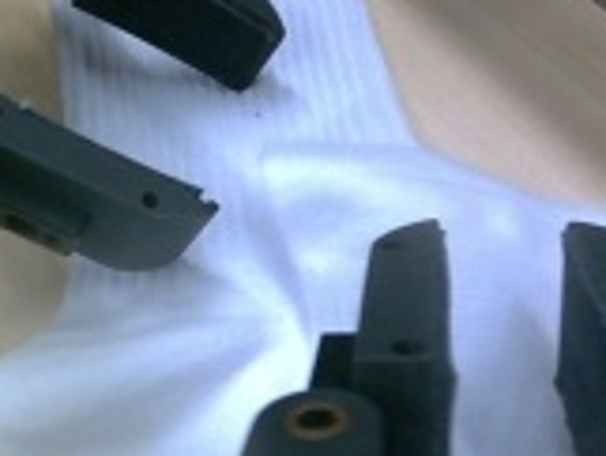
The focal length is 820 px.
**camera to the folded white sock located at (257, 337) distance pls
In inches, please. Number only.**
5.9

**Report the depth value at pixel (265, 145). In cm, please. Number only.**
17.6

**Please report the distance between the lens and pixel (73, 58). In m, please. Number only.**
0.206

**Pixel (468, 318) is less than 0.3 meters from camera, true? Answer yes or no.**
Yes

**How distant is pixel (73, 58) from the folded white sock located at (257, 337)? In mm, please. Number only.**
95

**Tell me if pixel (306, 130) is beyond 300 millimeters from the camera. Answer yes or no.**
No

